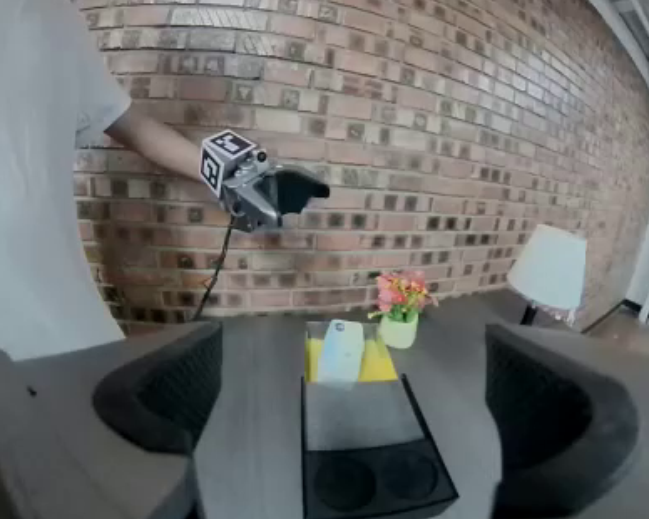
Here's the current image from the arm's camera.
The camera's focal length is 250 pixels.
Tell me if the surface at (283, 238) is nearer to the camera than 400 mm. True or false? False
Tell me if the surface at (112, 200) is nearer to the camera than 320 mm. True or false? False
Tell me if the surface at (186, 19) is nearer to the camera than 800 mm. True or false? True
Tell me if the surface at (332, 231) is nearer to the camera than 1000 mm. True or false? True
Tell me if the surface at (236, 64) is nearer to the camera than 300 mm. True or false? False
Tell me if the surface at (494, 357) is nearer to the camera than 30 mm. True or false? False
